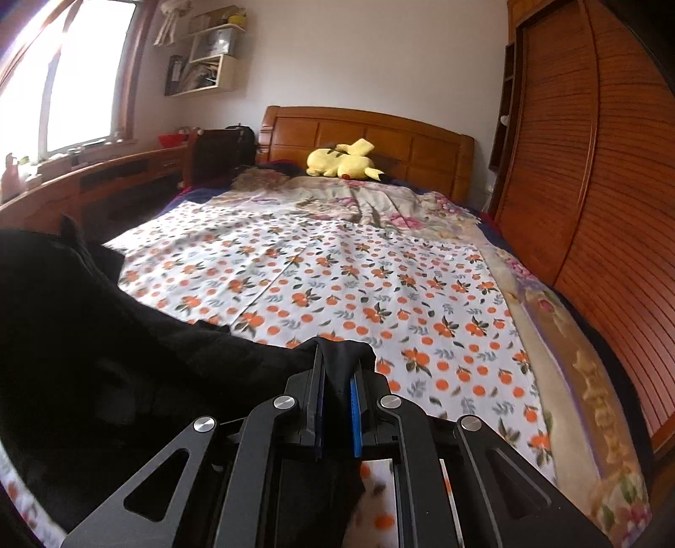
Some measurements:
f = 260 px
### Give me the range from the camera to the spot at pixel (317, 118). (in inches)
approximately 60.0in

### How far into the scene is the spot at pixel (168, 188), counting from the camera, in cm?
approximately 137.0cm

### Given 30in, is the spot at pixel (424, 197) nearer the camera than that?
no

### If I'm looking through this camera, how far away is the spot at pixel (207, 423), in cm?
approximately 6.3cm

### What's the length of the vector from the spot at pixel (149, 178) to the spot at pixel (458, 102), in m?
approximately 2.124m

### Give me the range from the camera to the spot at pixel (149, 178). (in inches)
approximately 47.0in

